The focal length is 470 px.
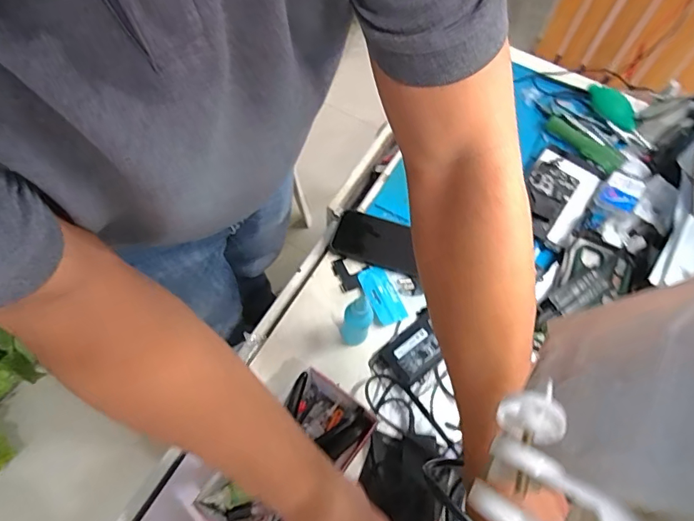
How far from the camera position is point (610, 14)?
5.949 feet

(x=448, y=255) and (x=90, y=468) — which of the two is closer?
(x=448, y=255)

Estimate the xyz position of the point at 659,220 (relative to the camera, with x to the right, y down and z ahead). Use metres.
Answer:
(0.491, -0.063, 0.733)

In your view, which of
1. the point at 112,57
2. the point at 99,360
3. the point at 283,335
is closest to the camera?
the point at 112,57

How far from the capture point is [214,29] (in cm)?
25.1

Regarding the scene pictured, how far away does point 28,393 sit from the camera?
127.3 cm

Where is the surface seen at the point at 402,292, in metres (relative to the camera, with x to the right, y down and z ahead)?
(0.078, 0.045, 0.662)

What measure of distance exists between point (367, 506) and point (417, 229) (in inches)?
8.45

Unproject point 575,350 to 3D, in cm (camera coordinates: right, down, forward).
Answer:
(12.5, 5.0, 25.6)

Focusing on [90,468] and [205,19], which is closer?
[205,19]

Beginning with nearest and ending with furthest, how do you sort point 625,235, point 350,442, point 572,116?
point 350,442, point 625,235, point 572,116

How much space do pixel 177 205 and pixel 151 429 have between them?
0.162 m

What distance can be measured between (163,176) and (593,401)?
0.910 ft

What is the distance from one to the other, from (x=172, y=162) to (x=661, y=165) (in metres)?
0.791

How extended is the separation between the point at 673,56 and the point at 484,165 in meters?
1.911

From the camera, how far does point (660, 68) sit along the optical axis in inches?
71.83

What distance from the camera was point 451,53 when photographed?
0.282 meters

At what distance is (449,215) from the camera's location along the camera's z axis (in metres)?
0.353

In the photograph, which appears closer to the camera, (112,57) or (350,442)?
(112,57)

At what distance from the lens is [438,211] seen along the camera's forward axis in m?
0.361

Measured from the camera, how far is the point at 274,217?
77.4 cm

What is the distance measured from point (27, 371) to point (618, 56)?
7.177ft

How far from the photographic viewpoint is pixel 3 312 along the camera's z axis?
31.7 centimetres
